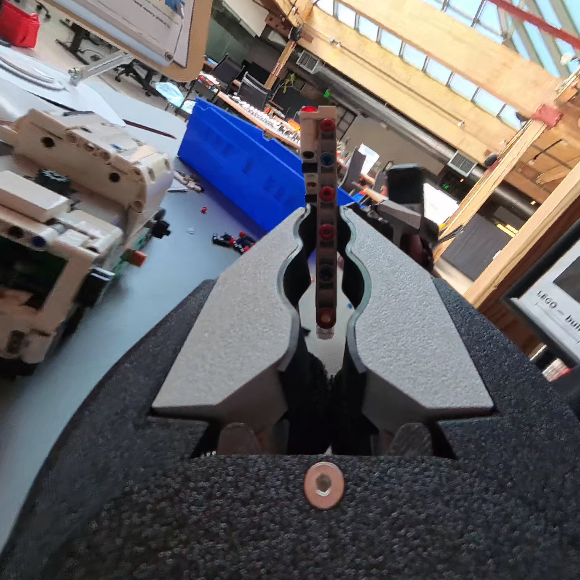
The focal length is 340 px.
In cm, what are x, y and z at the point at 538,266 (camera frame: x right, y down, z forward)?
(49.0, -4.9, 61.1)

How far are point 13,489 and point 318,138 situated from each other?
0.569 ft

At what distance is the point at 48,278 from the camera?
0.162 meters

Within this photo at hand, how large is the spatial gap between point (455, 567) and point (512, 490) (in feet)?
0.050

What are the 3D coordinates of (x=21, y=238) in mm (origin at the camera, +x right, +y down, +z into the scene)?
(-103, -22, 145)

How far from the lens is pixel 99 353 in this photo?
21.0 cm

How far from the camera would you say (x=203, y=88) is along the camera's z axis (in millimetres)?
2771

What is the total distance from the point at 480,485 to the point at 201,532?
4.0 centimetres

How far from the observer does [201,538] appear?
0.051 metres

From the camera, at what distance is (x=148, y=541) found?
0.051m

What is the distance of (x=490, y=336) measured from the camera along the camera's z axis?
0.076 m

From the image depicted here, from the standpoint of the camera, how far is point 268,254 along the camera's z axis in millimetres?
107

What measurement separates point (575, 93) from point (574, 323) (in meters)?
5.148

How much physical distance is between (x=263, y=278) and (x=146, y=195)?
0.423ft

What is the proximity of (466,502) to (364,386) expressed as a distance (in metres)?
0.027

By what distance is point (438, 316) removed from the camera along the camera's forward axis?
0.082 meters

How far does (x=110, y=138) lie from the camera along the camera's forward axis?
0.637 ft

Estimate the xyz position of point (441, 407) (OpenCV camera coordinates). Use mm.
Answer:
(29, 22, 65)
